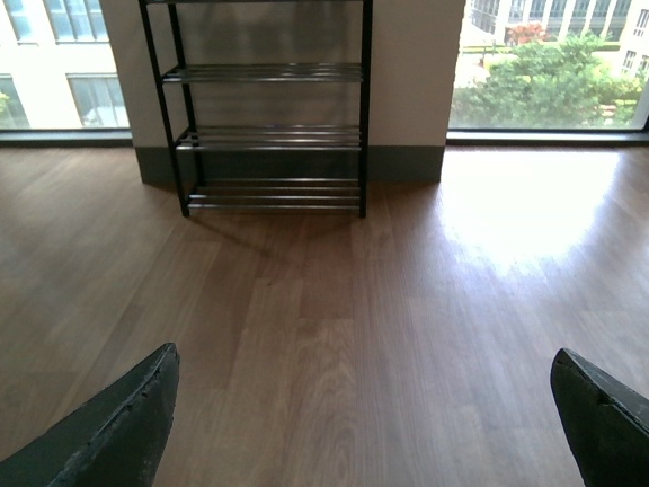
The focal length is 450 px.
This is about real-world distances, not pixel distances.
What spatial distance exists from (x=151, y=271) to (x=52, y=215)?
44.6 cm

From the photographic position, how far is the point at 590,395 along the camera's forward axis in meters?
0.08

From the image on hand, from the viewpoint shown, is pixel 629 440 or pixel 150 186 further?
pixel 150 186

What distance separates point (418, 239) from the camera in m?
1.13

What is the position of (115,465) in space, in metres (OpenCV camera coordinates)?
(-0.035, 0.037, 0.073)

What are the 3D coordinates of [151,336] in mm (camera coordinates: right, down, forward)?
(-329, 177, 849)

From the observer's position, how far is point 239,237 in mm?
1146

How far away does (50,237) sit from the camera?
114.8 centimetres

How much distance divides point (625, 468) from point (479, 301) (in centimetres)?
89.2

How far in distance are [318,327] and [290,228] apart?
386 mm

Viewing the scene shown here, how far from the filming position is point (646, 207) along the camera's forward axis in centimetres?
124.9

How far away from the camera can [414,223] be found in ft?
3.94

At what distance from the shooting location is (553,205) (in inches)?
50.06

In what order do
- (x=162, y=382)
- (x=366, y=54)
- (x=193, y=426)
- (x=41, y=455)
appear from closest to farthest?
1. (x=41, y=455)
2. (x=162, y=382)
3. (x=193, y=426)
4. (x=366, y=54)

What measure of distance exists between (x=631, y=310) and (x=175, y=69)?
3.983 ft

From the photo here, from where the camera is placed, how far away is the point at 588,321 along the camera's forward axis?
86.4 centimetres

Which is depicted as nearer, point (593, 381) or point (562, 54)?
point (593, 381)
